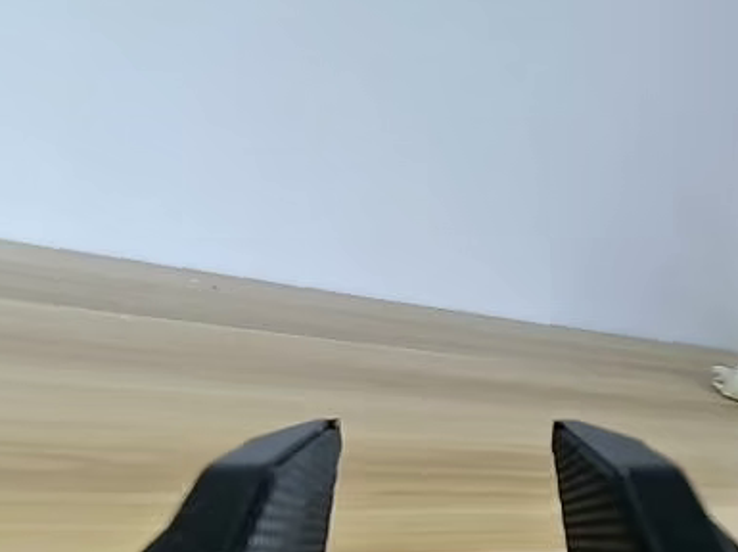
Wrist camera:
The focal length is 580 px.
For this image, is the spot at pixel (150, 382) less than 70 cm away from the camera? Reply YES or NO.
YES
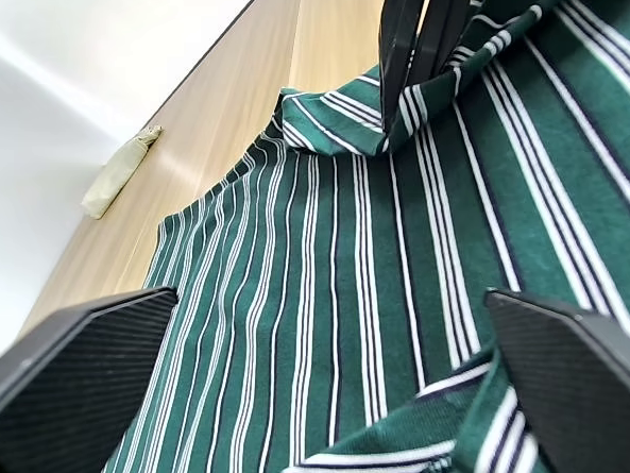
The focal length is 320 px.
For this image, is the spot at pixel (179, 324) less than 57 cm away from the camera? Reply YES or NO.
YES
